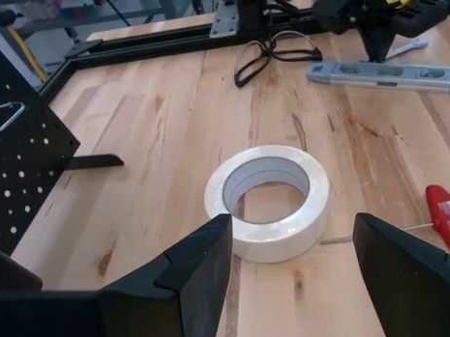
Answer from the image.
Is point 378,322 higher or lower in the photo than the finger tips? lower
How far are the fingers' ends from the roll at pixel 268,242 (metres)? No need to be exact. 0.15 metres
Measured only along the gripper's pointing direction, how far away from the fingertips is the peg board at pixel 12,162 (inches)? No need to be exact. 8 inches
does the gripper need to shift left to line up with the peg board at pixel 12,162 yes
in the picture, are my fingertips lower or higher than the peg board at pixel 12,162 lower
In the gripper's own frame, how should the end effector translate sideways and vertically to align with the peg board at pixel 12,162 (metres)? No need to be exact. 0.27 metres to the left and 0.04 metres down
